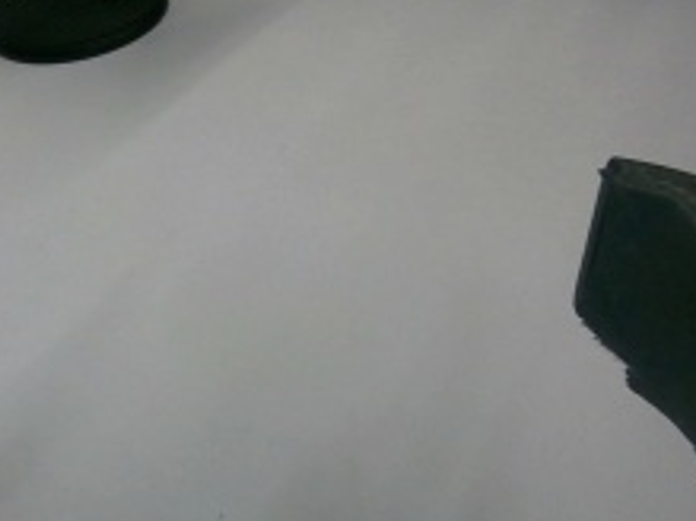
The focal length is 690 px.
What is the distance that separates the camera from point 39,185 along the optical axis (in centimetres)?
21.1

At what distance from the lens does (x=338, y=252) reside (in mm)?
192

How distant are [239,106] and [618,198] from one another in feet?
0.582

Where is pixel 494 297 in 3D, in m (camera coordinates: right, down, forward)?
(0.035, 0.009, 0.183)

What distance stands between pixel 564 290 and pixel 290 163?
87 millimetres

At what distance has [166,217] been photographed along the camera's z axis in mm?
201

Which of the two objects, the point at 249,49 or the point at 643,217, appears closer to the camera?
the point at 643,217

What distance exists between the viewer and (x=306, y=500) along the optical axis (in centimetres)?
14.4

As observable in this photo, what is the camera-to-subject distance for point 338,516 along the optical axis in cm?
14.2

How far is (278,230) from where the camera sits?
19.8 centimetres

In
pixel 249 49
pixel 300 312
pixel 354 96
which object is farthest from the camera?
pixel 249 49

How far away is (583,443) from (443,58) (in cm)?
15.6

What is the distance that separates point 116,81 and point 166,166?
0.061 meters

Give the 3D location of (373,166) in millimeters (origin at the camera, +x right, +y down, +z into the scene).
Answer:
(7, -29, 219)

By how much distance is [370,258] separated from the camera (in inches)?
7.53

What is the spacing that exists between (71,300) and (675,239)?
0.148 metres

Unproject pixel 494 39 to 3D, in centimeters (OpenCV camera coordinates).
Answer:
(5.4, -8.5, 27.2)

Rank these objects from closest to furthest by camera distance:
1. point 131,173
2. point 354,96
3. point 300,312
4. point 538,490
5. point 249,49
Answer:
point 538,490 < point 300,312 < point 131,173 < point 354,96 < point 249,49

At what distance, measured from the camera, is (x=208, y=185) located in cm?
21.2

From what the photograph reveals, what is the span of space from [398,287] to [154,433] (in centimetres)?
7.2

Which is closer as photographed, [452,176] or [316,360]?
[316,360]

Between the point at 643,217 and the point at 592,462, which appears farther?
the point at 592,462

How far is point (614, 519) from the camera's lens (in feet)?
0.475
